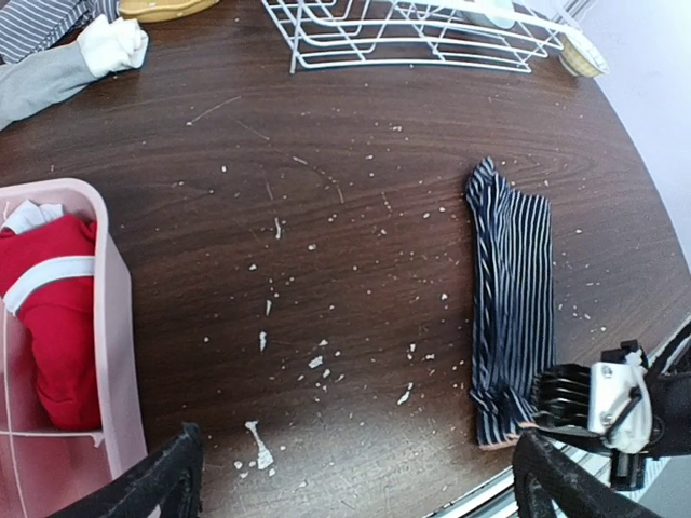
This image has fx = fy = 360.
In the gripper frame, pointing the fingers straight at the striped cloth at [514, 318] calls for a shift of 13cm right and 8cm down.
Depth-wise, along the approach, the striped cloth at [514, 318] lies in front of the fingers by 19cm.
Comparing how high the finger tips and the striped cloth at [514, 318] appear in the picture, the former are lower.
